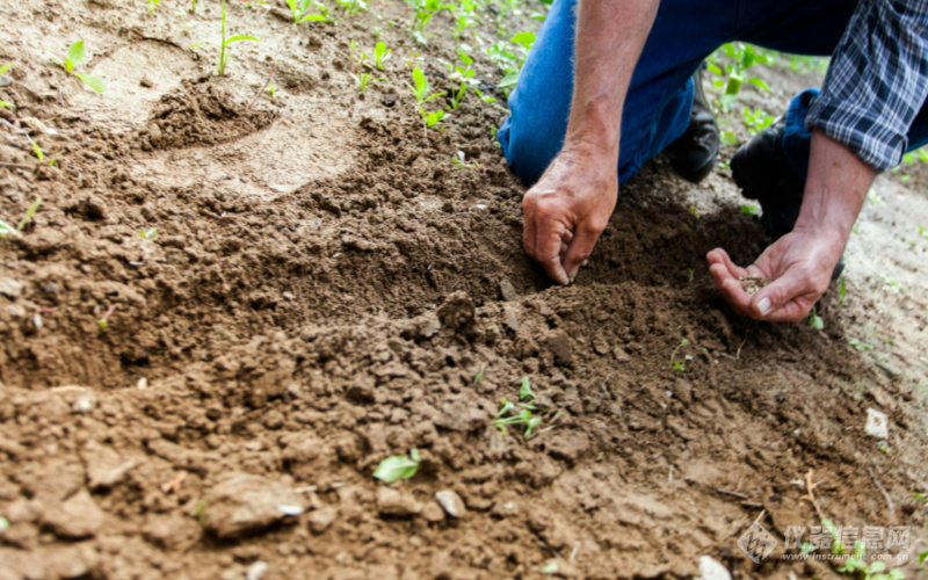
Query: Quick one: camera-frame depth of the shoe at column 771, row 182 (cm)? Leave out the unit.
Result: 71.1
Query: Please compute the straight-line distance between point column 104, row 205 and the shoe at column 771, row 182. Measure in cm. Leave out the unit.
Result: 62.3
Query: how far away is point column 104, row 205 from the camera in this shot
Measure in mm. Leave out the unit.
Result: 466
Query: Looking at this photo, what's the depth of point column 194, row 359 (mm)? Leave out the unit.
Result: 431
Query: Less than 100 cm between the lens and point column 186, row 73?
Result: yes
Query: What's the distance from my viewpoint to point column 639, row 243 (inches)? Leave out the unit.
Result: 24.8
